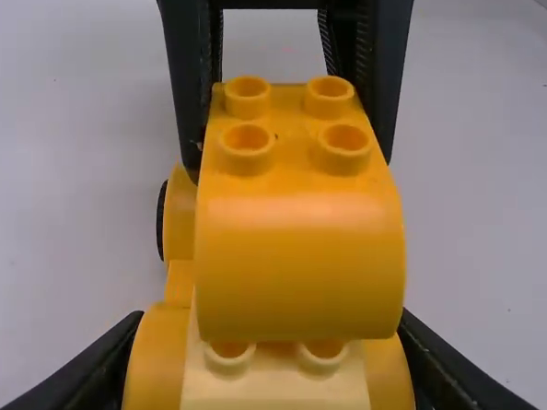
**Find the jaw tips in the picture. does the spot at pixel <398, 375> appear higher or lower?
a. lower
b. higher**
a. lower

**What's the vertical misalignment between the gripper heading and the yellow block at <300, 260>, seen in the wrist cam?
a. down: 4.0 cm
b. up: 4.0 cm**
b. up: 4.0 cm

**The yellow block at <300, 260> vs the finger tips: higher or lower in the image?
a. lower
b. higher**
b. higher

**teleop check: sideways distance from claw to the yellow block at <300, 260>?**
Right: 0.6 cm

